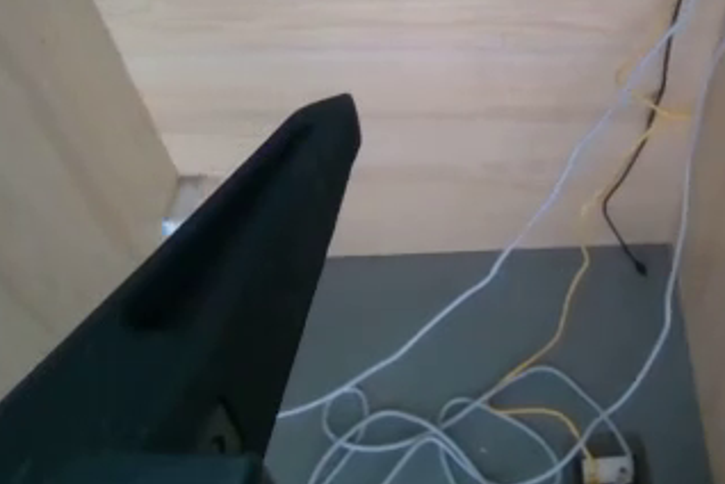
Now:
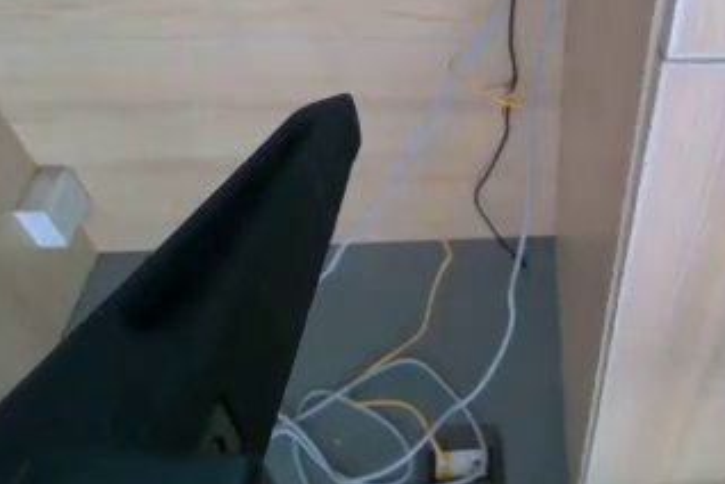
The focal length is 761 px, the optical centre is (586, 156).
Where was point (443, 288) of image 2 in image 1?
[570, 296]
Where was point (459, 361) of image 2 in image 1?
[595, 370]
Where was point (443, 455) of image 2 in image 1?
[591, 462]
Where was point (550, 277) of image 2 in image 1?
[674, 284]
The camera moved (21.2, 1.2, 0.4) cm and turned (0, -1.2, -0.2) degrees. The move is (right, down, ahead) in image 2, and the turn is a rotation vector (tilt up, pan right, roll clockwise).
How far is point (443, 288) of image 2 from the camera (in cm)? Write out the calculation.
Match in image 1: (570, 296)
Lens distortion: small
Without the rotation = (570, 296) rotated by (0, 1.2, 0.2) degrees = (585, 296)
Disparity in x = 585 − 443 = 142 px
Pixels from centre = 585 − 586 = -1 px
Depth = (focal length × move right − pixels from centre × move ahead) / disparity = (761 × 21.2 − (-1) × 0.4) / 142 = (16133.2 − (-0.4)) / 142 = 16133.6 / 142 = 113.6 cm
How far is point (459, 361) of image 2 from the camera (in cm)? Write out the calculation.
Match in image 1: (595, 370)
Lens distortion: small
Without the rotation = (595, 370) rotated by (0, 1.2, 0.2) degrees = (610, 370)
Disparity in x = 610 − 459 = 151 px
Pixels from centre = 610 − 586 = 24 px
Depth = (focal length × move right − pixels from centre × move ahead) / disparity = (761 × 21.2 − 24 × 0.4) / 151 = (16133.2 − 9.6) / 151 = 16123.6 / 151 = 106.8 cm
